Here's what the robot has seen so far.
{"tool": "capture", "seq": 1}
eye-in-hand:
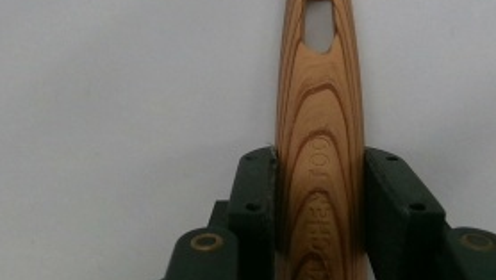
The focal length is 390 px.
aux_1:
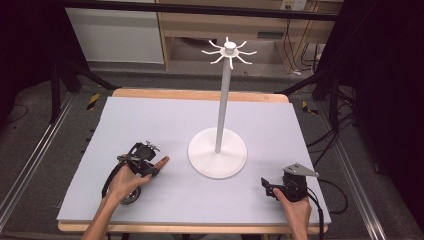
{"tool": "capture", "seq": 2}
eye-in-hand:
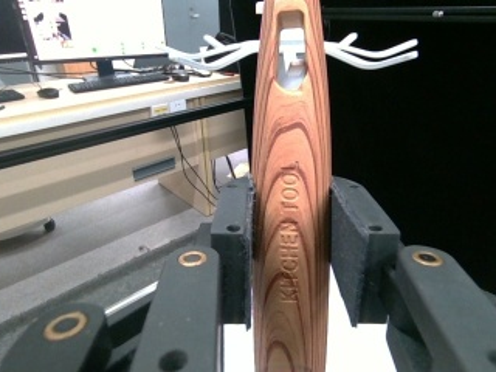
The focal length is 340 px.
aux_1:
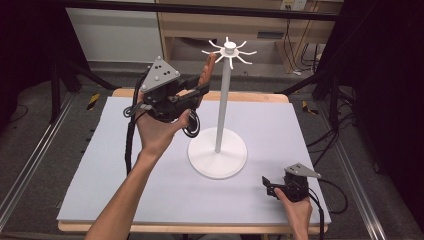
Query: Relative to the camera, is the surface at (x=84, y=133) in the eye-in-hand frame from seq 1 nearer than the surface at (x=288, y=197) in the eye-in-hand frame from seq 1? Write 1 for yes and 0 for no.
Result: 0
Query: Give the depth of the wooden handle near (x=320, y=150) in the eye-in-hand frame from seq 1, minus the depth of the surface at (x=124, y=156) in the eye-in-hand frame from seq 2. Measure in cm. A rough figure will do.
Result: -139
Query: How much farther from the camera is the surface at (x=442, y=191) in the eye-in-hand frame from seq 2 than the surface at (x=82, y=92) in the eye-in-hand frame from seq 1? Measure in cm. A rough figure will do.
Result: 97
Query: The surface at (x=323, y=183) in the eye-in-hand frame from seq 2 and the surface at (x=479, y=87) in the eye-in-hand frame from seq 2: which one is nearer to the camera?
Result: surface at (x=323, y=183) in the eye-in-hand frame from seq 2
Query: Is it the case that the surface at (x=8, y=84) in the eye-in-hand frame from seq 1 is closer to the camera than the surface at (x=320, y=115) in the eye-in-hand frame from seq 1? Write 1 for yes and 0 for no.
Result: 0
